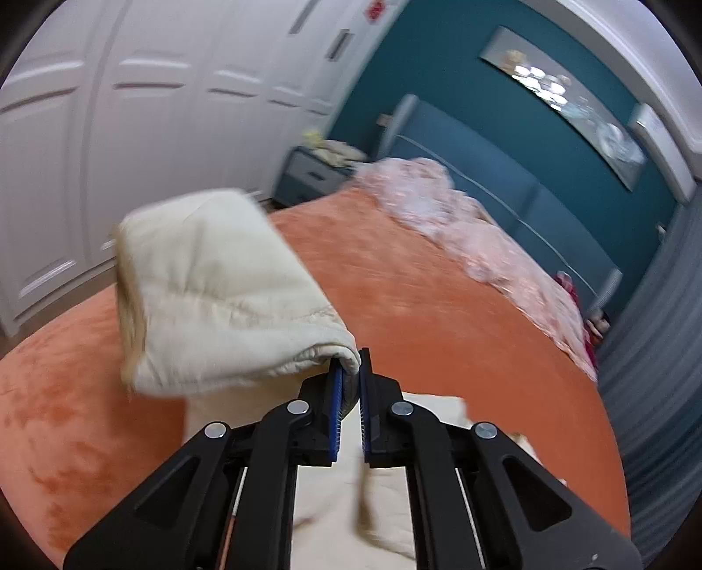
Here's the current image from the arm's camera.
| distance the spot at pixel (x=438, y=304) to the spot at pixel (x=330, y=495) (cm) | 61.5 |
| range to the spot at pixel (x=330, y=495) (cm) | 23.4 |
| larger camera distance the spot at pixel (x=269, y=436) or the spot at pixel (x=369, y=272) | spot at pixel (x=369, y=272) |
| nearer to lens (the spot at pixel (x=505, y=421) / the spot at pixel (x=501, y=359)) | spot at pixel (x=505, y=421) |
